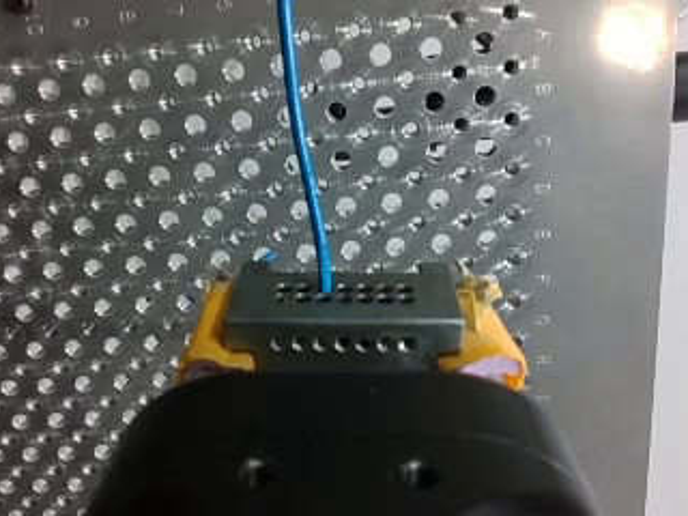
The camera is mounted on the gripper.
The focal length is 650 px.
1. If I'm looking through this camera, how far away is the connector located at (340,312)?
~11.6 cm
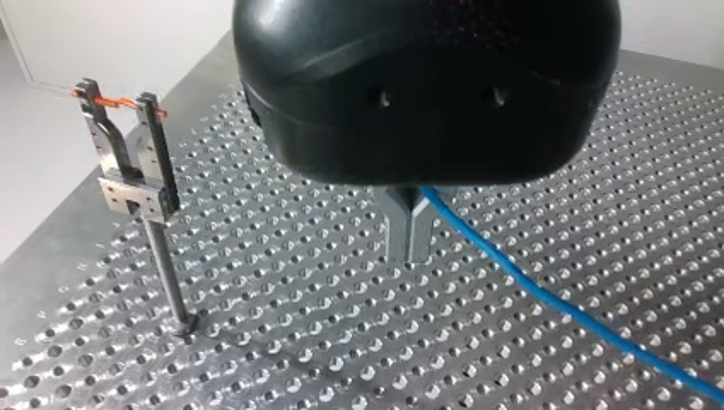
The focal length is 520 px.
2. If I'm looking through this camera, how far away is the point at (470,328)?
~34.6 cm
